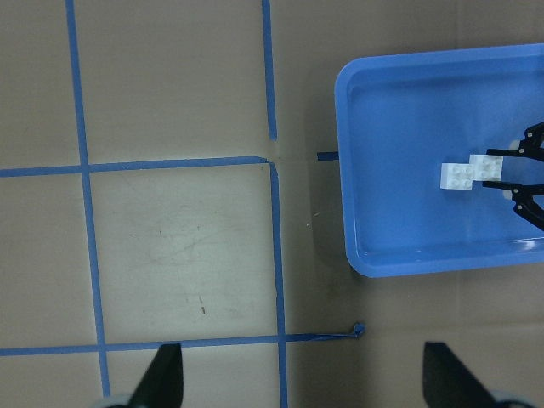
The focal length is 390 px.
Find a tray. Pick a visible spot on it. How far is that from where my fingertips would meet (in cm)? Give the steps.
Where the fingertips would meet: pixel (304, 346), depth ≈ 16.0 cm
Tray: pixel (414, 112), depth ≈ 50.1 cm
Forward = object depth - fingertip depth = 50.1 - 16.0 = 34.1 cm
Right of the fingertips ≈ 16.5 cm
Down from the fingertips ≈ -17.4 cm
Total distance = sqrt(forward^2 + right^2 + down^2) = sqrt(34.1^2 + 16.5^2 + (-17.4)^2) = 41.7 cm
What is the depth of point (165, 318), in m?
0.52
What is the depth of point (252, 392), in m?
0.54
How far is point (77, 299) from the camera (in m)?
0.52
